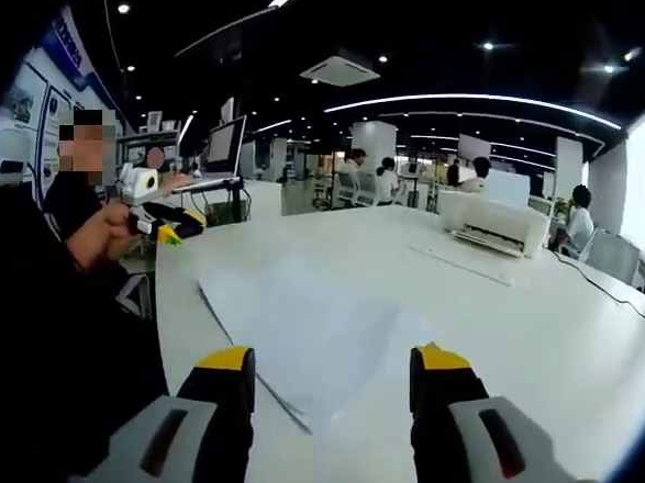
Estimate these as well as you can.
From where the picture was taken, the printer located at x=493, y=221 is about 62 cm away.
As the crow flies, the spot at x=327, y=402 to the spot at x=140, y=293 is 82 cm.
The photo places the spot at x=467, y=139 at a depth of 243 cm.
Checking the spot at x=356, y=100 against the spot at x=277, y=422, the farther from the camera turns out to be the spot at x=356, y=100.
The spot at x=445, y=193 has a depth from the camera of 71 cm.
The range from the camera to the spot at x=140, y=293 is 64 cm.
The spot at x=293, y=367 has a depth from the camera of 21 cm.
